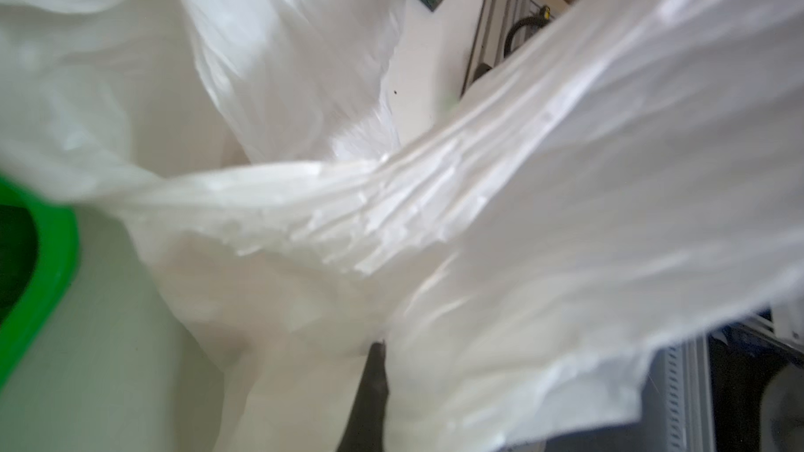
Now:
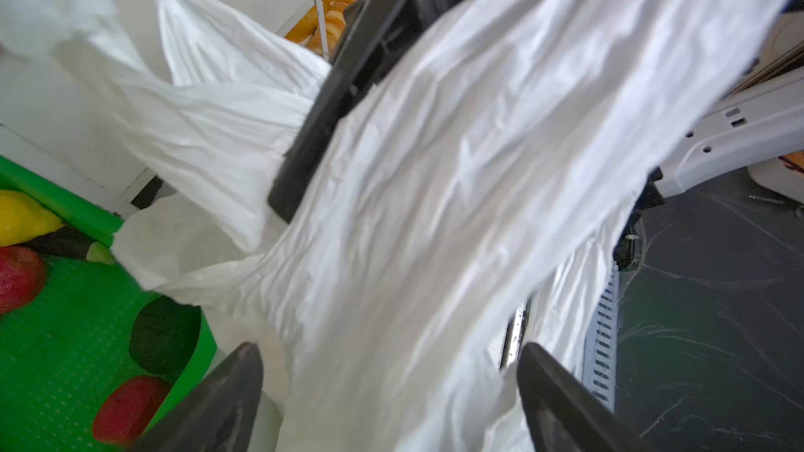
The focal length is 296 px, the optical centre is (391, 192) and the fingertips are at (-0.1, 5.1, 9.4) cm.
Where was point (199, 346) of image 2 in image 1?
[41, 268]
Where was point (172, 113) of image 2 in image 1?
out of view
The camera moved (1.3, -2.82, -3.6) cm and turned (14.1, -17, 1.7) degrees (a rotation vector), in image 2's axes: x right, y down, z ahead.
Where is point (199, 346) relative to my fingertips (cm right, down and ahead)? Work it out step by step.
In image 1: (41, 268)
Lens distortion: small, but non-square pixels can throw off triangulation
Depth by eye: about 24.7 cm
Right of the camera: about -16.1 cm
Down from the camera: about 12.0 cm
From the fingertips = (right, down, depth) - fingertips = (-16.1, 12.0, 24.7) - (-0.1, 5.1, 9.4) = (-16.0, 6.9, 15.3) cm
Would closing now pinch that exact spot? no
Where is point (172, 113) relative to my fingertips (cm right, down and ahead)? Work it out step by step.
In image 1: out of view, so can't triangulate
Depth by eye: about 8.7 cm
Right of the camera = (x - centre x) * depth / focal length = (172 - 391) * 8.7 / 296 = -6.4 cm
Down from the camera = (y - centre y) * depth / focal length = (113 - 192) * 8.7 / 296 = -2.3 cm
From the fingertips = (right, down, depth) - fingertips = (-6.4, -2.3, 8.7) - (-0.1, 5.1, 9.4) = (-6.3, -7.4, -0.7) cm
Would closing now pinch that exact spot? no
